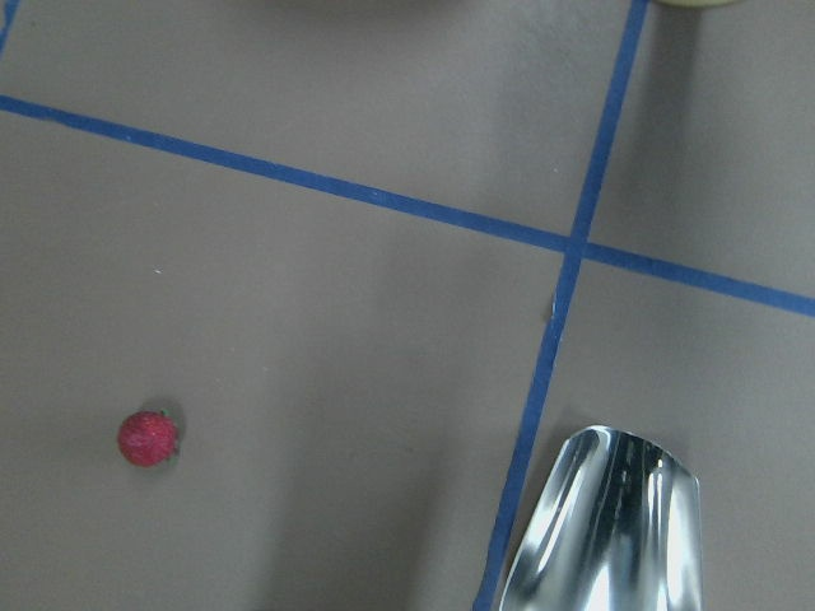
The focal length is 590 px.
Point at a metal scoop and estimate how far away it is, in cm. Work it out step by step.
Pixel: (609, 544)
Edge pixels: (532, 518), (698, 518)
Size in the image = 698 − 532 = 166 px
Physical size ≈ 9.1 cm
Depth = focal length × physical size ÷ size in the image = 590 × 9.1 ÷ 166 = 32.3 cm
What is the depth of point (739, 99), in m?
0.367
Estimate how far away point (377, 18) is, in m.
0.397
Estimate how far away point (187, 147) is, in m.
0.395
